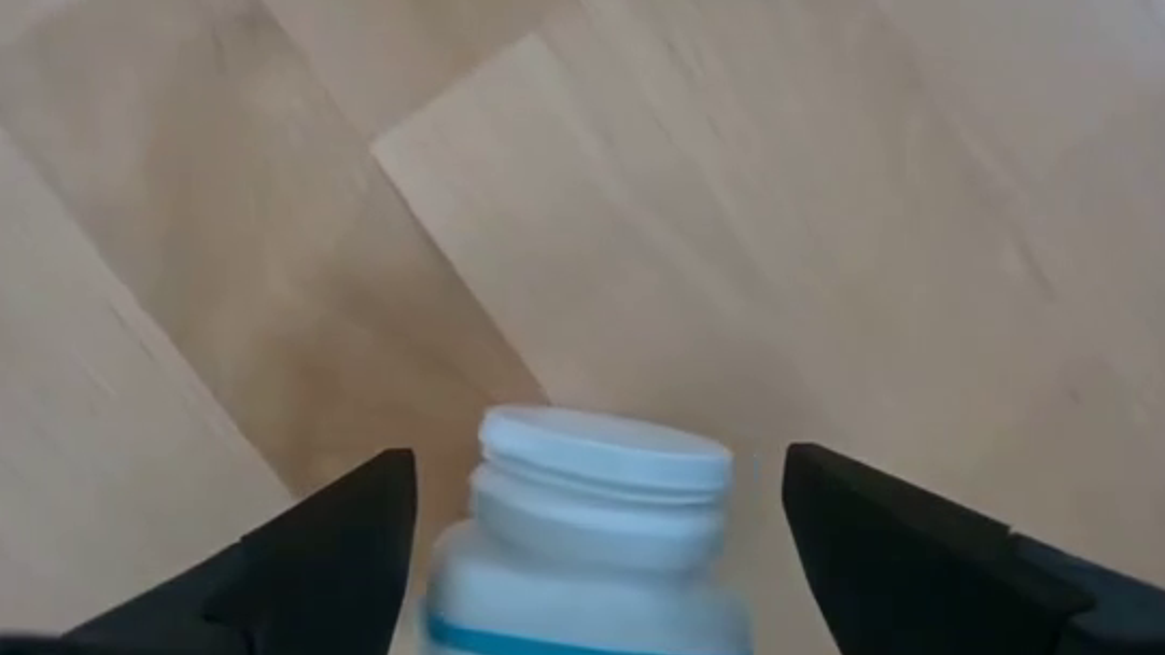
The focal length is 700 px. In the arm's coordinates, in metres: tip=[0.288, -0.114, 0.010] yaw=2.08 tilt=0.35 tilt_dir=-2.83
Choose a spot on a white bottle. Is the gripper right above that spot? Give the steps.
White bottle: at (591, 600)
Going straight down, the gripper lands at: (613, 481)
Error right in the picture ≈ -0.005 m
Error up in the picture ≈ -0.013 m
Picture right, in the arm's axes = (cos(yaw), sin(yaw)) = (cos(2.08), sin(2.08)) = (-0.487, 0.873)
Picture up, in the arm's axes = (-sin(yaw), cos(yaw)) = (-0.873, -0.487)
Move = error right * picture right + error up * picture up = -0.005 * (-0.487, 0.873) + (-0.013) * (-0.873, -0.487) = (0.014, 0.002) m
Target = tip + move = (0.288, -0.114) + (0.014, 0.002) = (0.302, -0.112) m
Distance to move = sqrt(0.014^2 + 0.002^2) = 0.014 m
Lined up (within 0.02 m)? 0.014 < 0.02, so yes
